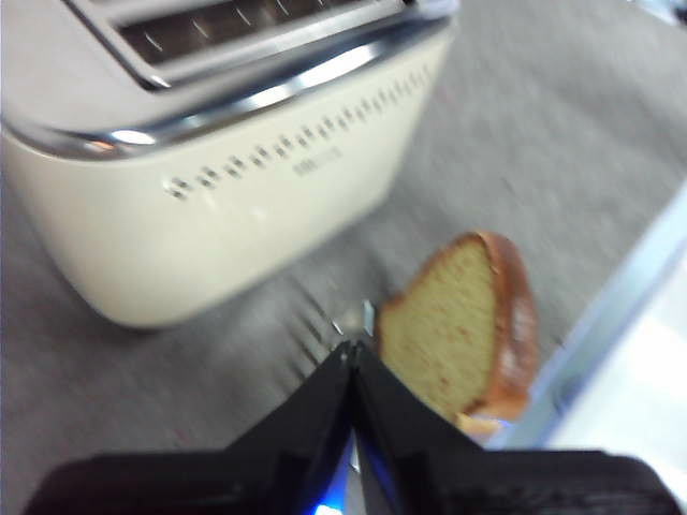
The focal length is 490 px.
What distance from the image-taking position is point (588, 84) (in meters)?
0.588

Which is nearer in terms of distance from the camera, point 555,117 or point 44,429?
point 44,429

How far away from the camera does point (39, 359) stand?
298 mm

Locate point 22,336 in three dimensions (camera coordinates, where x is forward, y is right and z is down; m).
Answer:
(0.304, -0.204, 0.049)

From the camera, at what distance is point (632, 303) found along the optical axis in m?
0.422

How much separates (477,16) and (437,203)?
0.333 m

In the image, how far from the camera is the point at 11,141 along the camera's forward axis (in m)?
0.174

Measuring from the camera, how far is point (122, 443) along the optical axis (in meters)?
0.284

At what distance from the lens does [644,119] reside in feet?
1.871

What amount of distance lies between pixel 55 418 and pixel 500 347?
0.252 m

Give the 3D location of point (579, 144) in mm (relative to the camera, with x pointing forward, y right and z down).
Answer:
(520, 241, -121)

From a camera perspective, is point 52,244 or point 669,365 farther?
point 669,365

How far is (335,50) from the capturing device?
22.7cm

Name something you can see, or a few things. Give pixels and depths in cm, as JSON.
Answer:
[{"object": "toaster", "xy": [214, 203], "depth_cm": 23.2}, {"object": "bread", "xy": [457, 322], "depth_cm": 25.1}]

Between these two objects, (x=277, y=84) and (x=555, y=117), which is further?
(x=555, y=117)

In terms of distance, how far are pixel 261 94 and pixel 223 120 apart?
0.020 meters

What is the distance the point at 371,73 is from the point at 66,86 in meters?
0.134

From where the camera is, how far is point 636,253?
451 mm
